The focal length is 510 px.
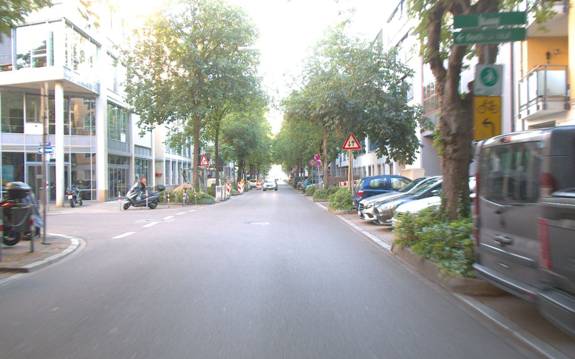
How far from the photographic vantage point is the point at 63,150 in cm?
2826

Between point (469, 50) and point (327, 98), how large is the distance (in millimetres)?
11419

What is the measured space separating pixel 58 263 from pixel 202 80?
67.0ft

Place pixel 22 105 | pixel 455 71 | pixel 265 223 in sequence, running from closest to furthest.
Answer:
pixel 455 71 < pixel 265 223 < pixel 22 105

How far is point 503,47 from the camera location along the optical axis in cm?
885

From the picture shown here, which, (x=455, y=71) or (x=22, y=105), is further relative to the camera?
(x=22, y=105)

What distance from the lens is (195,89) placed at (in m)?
28.7

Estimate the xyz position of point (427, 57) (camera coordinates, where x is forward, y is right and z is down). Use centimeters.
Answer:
(960, 265, -221)

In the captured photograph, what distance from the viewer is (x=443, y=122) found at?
9.30 meters

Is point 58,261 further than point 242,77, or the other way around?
point 242,77

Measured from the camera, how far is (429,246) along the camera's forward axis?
8601 millimetres

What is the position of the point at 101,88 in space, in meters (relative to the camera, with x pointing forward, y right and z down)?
(32.76, -11.94, -5.58)

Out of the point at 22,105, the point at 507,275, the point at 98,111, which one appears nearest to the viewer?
the point at 507,275

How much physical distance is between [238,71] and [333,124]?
10.1 m

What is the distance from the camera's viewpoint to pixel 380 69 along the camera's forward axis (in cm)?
2288

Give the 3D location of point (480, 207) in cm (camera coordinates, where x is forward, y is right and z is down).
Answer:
(627, 239, 33)

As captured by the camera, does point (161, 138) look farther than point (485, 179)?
Yes

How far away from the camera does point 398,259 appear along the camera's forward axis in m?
9.74

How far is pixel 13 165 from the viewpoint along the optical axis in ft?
119

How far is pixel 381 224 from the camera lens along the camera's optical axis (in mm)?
14343

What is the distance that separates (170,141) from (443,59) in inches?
1419

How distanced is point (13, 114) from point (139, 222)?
2452cm

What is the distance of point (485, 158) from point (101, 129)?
3029 centimetres
